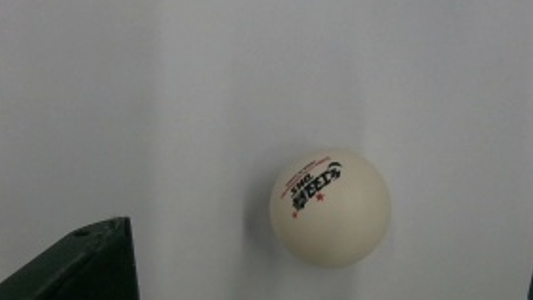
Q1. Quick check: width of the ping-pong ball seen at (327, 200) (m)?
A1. From the image, the width of the ping-pong ball seen at (327, 200) is estimated at 0.038 metres.

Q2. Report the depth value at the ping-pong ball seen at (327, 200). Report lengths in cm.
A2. Measured from the camera, the ping-pong ball seen at (327, 200) is 12.2 centimetres away.

